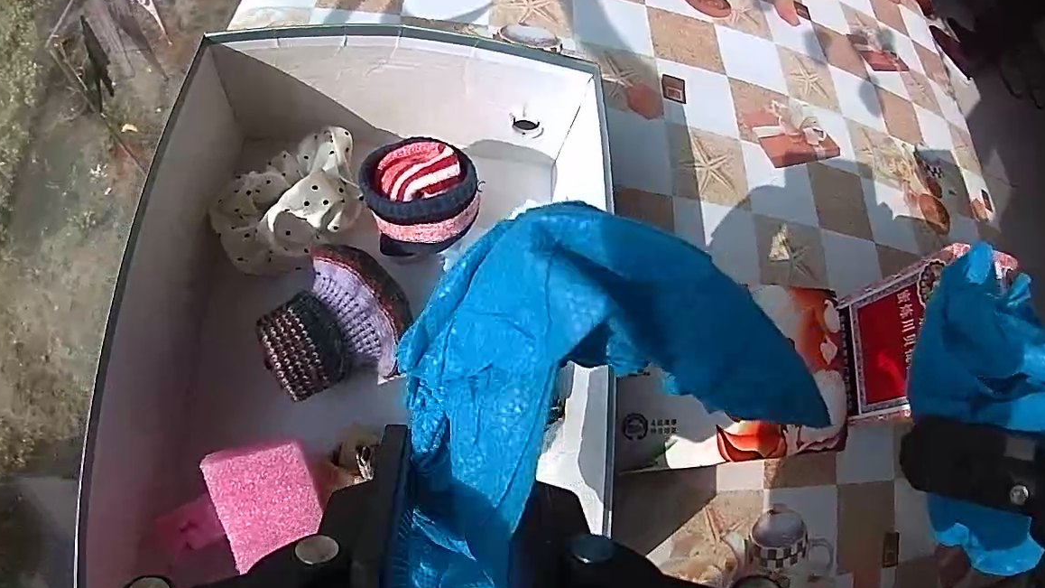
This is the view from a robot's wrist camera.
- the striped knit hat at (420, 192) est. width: 5.5 cm.
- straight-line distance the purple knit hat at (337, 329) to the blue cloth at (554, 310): 18.5 cm.
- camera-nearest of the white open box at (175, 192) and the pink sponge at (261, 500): The pink sponge.
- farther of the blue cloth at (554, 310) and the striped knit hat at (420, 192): The striped knit hat.
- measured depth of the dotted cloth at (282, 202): 25.6 cm.
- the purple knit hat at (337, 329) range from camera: 25.2 cm.
